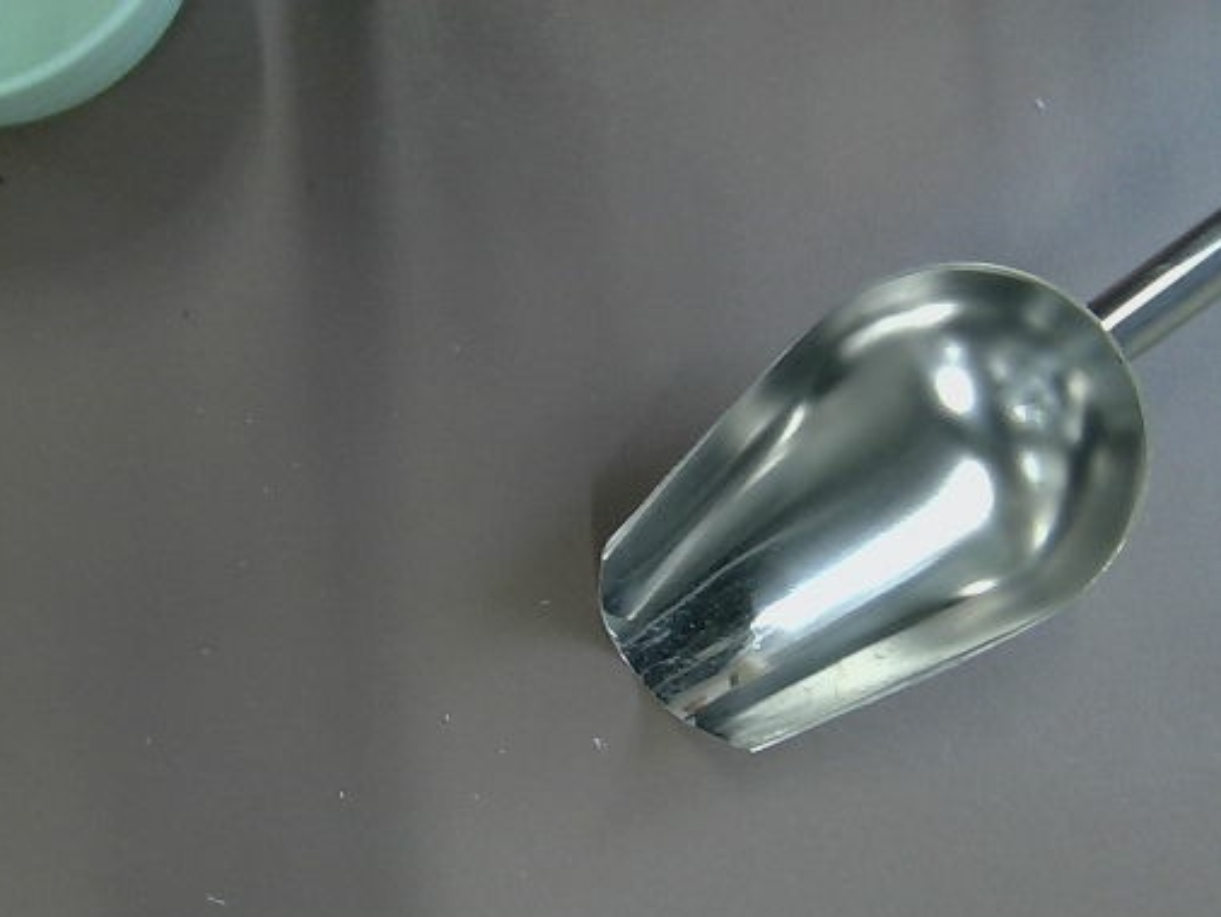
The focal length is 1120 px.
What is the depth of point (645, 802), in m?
0.323
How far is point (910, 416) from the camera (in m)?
0.296
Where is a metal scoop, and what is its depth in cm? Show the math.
Position in the image: (920, 483)
Edge pixels: (912, 274), (1069, 600)
Span in the image = sqrt((1069 - 912)^2 + (600 - 274)^2) = 362 px
True span: about 9.5 cm
Depth = focal length * true span / span in the image = 1120 * 9.5 / 362 = 29.4 cm
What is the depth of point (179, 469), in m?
0.320
